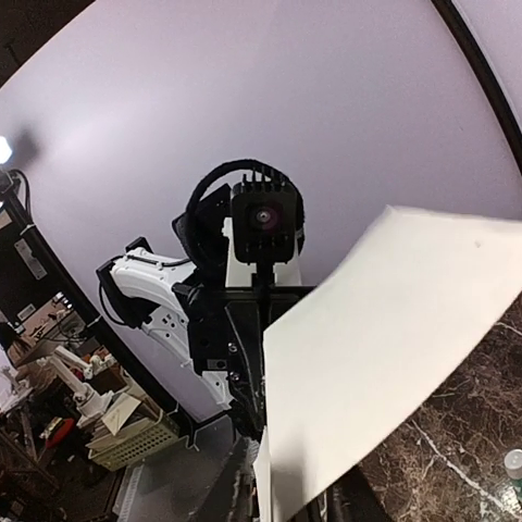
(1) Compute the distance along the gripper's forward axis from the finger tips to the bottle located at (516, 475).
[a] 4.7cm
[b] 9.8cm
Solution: [b]
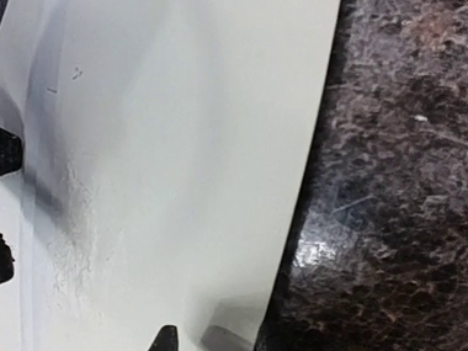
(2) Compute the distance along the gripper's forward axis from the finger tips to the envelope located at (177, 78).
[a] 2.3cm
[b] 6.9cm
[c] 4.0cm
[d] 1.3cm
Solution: [c]
